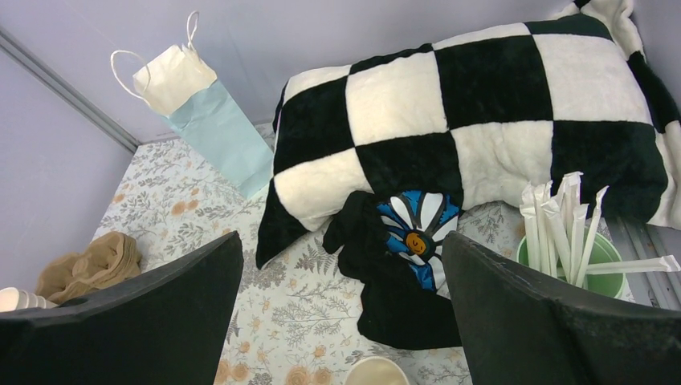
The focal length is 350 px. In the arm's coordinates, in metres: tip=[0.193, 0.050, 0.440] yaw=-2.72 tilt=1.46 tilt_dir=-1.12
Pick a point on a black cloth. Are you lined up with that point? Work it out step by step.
Black cloth: at (407, 321)
Going straight down, the gripper lands at: (434, 369)
Error right in the picture ≈ -0.028 m
Error up in the picture ≈ 0.063 m
Picture right, in the arm's axes = (cos(yaw), sin(yaw)) = (cos(-2.72), sin(-2.72)) = (-0.912, -0.409)
Picture up, in the arm's axes = (-sin(yaw), cos(yaw)) = (0.409, -0.912)
Move = error right · picture right + error up · picture up = -0.028 · (-0.912, -0.409) + 0.063 · (0.409, -0.912) = (0.051, -0.046) m
Goal = tip + move = (0.193, 0.050) + (0.051, -0.046) = (0.244, 0.004) m
Length of the move = √(0.051² + (-0.046)²) = 0.069 m
Lined up (within 0.02 m)? 0.069 ≥ 0.02, so no
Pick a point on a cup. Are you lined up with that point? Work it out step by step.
Cup: at (606, 284)
Going straight down, the gripper lands at: (434, 369)
Error right in the picture ≈ 0.208 m
Error up in the picture ≈ 0.061 m
Picture right, in the arm's axes = (cos(yaw), sin(yaw)) = (cos(-2.72), sin(-2.72)) = (-0.912, -0.409)
Picture up, in the arm's axes = (-sin(yaw), cos(yaw)) = (0.409, -0.912)
Move = error right · picture right + error up · picture up = 0.208 · (-0.912, -0.409) + 0.061 · (0.409, -0.912) = (-0.165, -0.141) m
Goal = tip + move = (0.193, 0.050) + (-0.165, -0.141) = (0.028, -0.091) m
Length of the move = √((-0.165)² + (-0.141)²) = 0.217 m
Lined up (within 0.02 m)? 0.217 ≥ 0.02, so no
